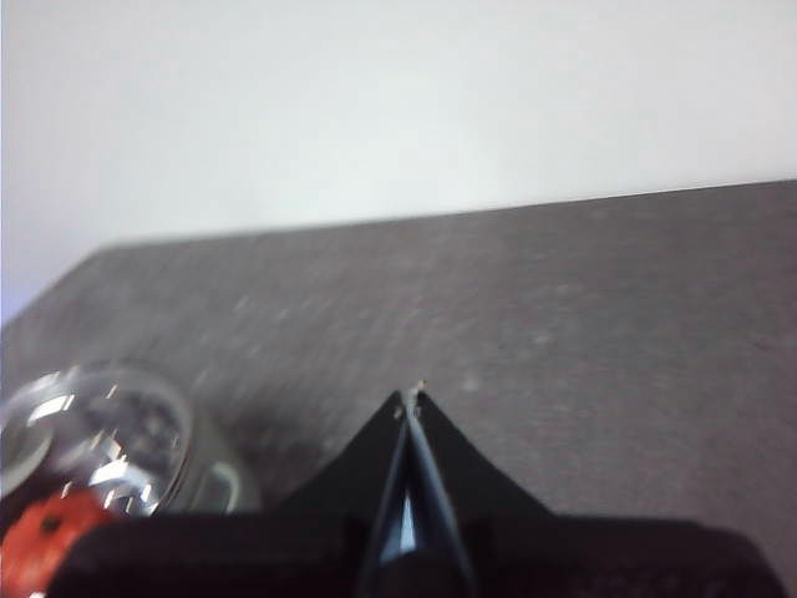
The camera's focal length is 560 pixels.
What's the approach-axis offset to the orange pumpkin from the fingertips in mm? Roughly is fine. Leave out the unit.
171

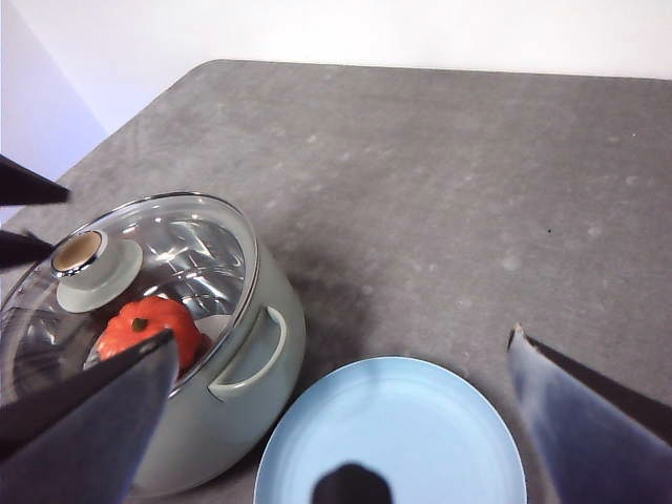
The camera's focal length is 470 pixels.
What's the approach-axis offset to the blue plate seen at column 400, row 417 from the fingertips in mm? Roughly is fine. Leave out the unit.
205

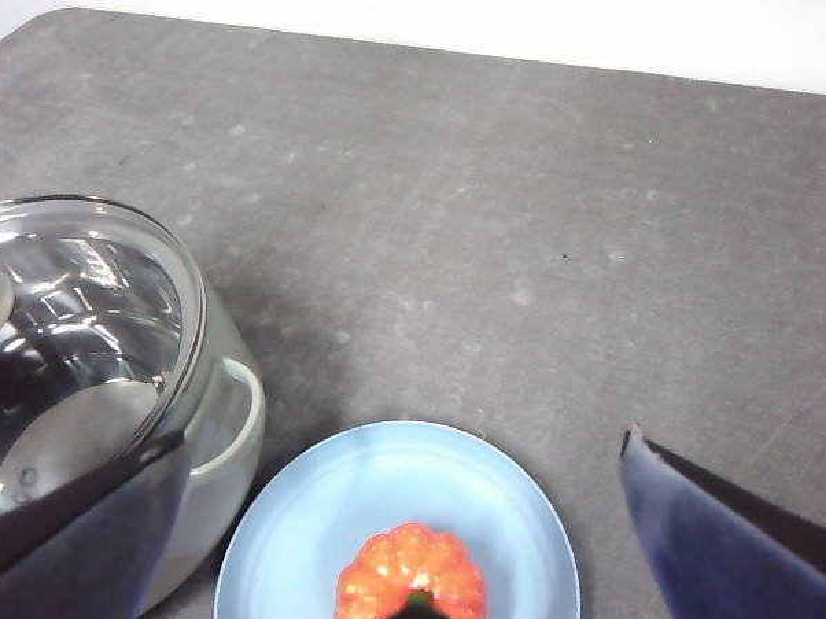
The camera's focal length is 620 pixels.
What's the approach-axis offset to the shiny pot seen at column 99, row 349 from the fingertips in mm? Roughly is fine. Leave out the unit.
279

